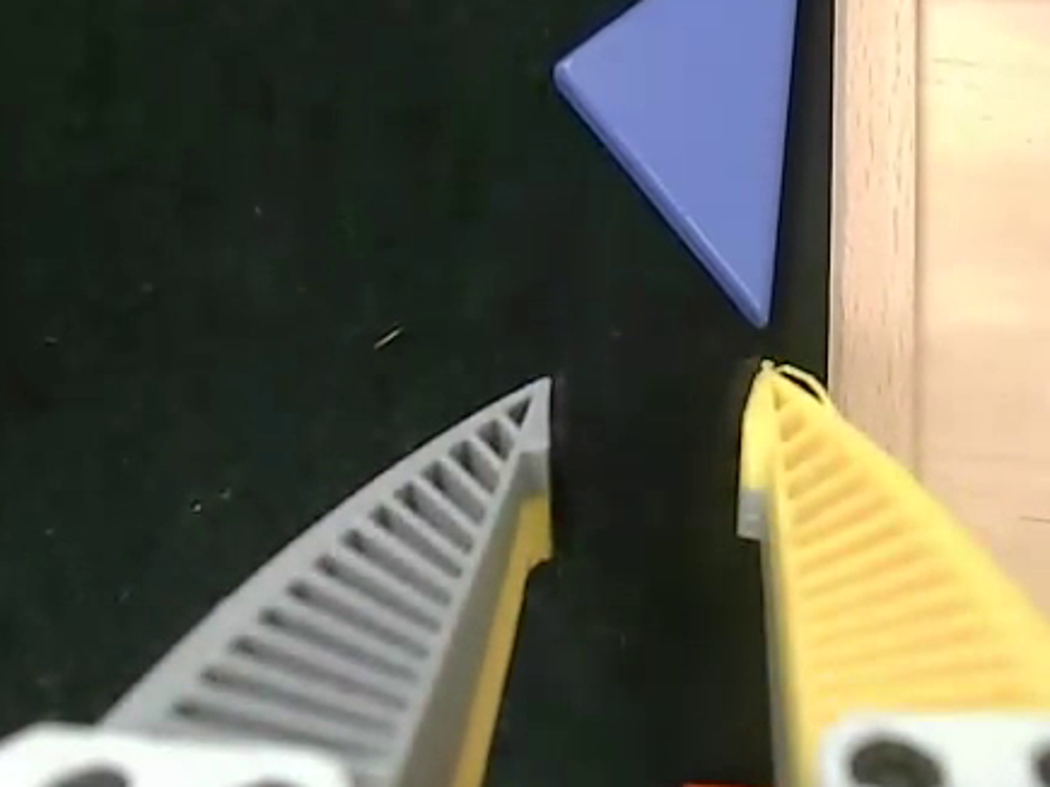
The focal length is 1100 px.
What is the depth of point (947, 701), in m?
0.084
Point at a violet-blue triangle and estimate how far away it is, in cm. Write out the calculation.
Position in the image: (706, 102)
Edge pixels: (559, 88), (788, 108)
Apparent size = √((788 − 559)² + (108 − 88)²) = 230 px
Actual size ≈ 3.3 cm
Depth = focal length × actual size ÷ apparent size = 1100 × 3.3 ÷ 230 = 15.8 cm
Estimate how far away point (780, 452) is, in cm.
12.2
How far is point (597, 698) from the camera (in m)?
0.148
